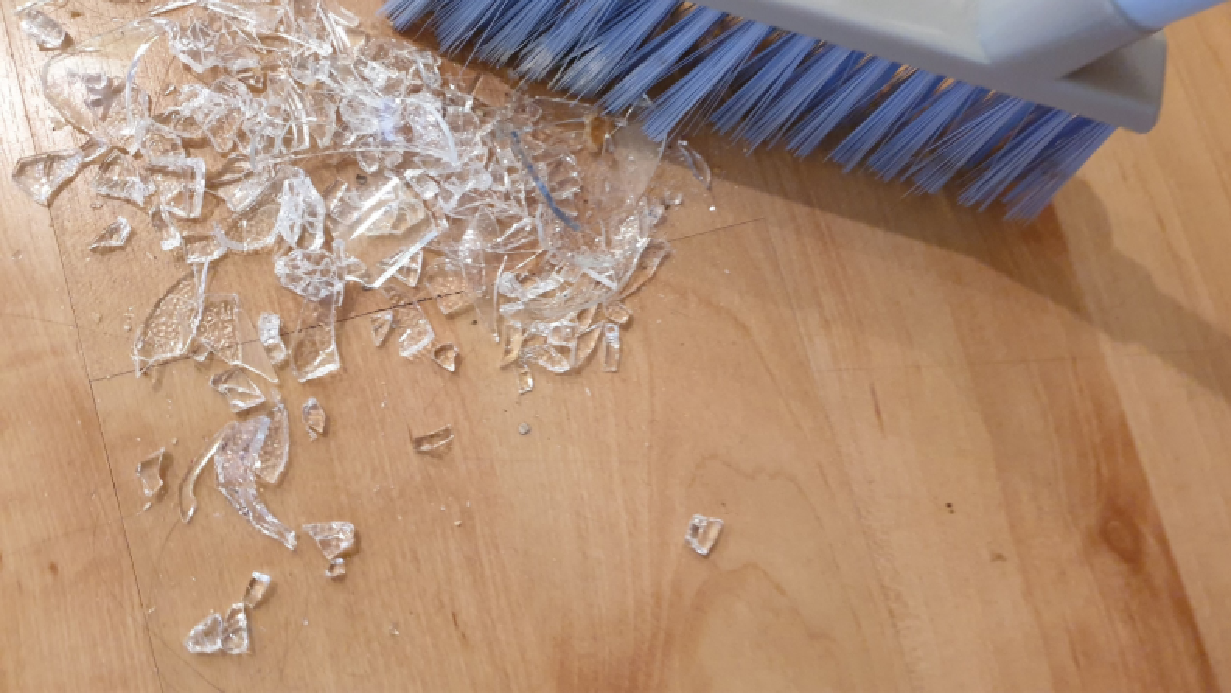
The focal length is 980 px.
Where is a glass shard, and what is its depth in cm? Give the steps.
Location: (244, 477)
Endpoints: (232, 423), (286, 547)
Span in the image = √((286 − 232)² + (547 − 423)²) = 135 px
Physical span ≈ 4.3 cm
Distance = focal length × physical span / span in the image = 980 × 4.3 / 135 = 31.2 cm
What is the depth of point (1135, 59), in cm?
28.2
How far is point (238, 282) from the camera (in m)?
0.320
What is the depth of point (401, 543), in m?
0.311
